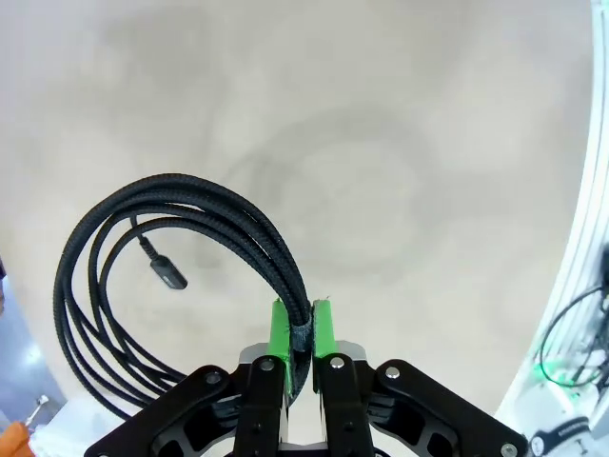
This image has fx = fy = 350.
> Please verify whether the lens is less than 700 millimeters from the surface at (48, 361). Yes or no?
Yes
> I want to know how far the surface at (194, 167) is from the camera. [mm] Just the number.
240
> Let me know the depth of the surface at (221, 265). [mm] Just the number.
272
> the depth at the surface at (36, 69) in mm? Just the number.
206
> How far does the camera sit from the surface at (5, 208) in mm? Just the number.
261
